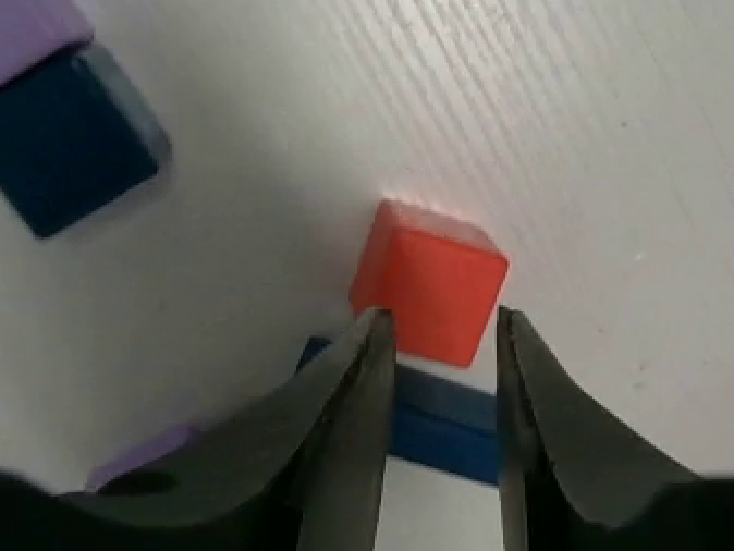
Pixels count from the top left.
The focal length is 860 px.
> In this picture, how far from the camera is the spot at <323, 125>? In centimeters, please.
21.6
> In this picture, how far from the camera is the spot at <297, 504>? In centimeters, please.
8.1
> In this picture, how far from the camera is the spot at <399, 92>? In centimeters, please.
21.5
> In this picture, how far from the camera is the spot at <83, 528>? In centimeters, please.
4.5
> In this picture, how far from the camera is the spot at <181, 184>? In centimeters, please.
21.8
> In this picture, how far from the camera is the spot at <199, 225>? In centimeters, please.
22.1
